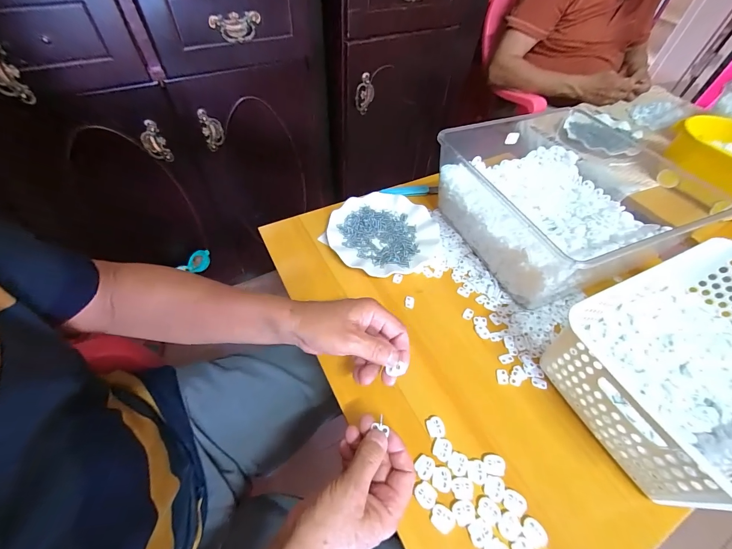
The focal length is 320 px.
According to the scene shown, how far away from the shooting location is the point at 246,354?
1.645 feet

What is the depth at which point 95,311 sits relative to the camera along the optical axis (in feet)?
1.065

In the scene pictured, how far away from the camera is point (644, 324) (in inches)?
16.27

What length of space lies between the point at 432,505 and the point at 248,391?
289mm

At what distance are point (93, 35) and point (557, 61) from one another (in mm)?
1167

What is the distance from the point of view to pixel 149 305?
33.9 cm

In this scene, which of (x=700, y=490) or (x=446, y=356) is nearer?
(x=700, y=490)

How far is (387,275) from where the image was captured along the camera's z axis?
0.476 meters

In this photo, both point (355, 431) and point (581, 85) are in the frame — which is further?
point (581, 85)

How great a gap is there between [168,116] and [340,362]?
0.598 metres

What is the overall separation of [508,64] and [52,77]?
1100 mm

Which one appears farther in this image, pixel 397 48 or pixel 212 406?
pixel 397 48

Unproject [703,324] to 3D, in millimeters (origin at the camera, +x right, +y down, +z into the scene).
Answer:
(471, 70, 443)

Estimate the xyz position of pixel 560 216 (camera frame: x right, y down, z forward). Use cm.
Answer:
(33.7, -10.1, 55.1)

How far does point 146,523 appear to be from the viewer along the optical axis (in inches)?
11.12

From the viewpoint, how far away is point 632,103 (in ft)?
3.002

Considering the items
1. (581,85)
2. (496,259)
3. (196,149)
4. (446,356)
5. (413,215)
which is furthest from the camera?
(581,85)

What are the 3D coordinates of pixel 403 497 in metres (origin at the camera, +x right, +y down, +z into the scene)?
(0.035, 0.204, 0.290)

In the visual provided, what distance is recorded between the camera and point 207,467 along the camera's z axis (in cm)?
40.1

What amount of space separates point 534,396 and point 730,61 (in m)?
2.448

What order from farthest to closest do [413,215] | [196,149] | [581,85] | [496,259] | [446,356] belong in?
[581,85] → [196,149] → [413,215] → [496,259] → [446,356]

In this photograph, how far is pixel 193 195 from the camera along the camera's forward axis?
0.744 metres
